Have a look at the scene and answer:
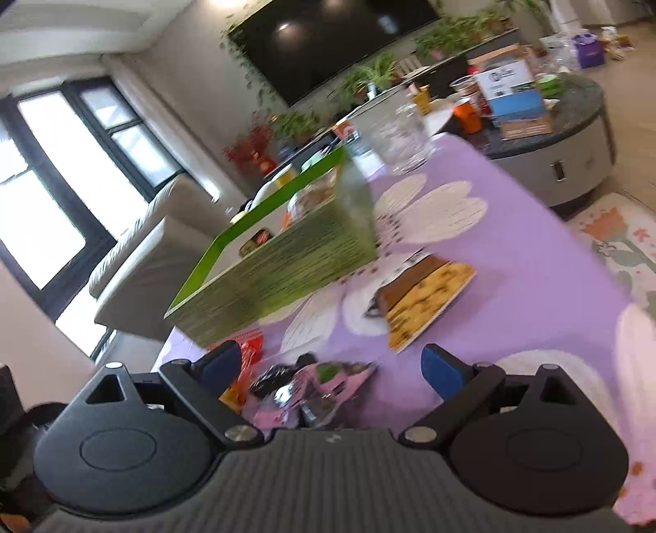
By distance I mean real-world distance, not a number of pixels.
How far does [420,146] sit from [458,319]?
0.266 m

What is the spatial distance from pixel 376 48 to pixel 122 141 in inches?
85.91

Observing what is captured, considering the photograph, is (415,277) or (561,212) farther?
(561,212)

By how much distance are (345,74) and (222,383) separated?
8.764ft

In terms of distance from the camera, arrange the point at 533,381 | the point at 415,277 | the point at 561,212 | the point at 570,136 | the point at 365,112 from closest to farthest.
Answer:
the point at 533,381 < the point at 415,277 < the point at 365,112 < the point at 570,136 < the point at 561,212

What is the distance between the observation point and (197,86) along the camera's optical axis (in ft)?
7.162

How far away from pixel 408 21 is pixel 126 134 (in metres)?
2.496

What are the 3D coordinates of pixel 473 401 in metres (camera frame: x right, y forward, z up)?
(0.037, 0.067, -0.033)

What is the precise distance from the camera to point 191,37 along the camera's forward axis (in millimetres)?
1896

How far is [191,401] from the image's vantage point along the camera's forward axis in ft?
0.219

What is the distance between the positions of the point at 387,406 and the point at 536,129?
749mm

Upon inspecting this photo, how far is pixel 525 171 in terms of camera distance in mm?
629

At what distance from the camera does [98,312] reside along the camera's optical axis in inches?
31.16

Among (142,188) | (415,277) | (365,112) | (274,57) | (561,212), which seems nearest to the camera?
(415,277)

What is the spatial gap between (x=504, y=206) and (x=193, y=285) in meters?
0.412

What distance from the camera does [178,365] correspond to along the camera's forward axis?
8.6cm

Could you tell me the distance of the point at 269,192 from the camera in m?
1.176

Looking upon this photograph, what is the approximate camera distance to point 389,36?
1.932 m

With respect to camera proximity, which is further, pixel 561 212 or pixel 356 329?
pixel 561 212

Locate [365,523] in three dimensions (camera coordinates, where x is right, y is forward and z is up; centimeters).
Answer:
(0.5, 3.4, -3.8)

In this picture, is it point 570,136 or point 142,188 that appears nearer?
point 570,136

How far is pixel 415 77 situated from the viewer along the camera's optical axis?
199.5cm

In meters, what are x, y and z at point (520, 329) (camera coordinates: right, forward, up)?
(0.100, 0.137, -0.030)
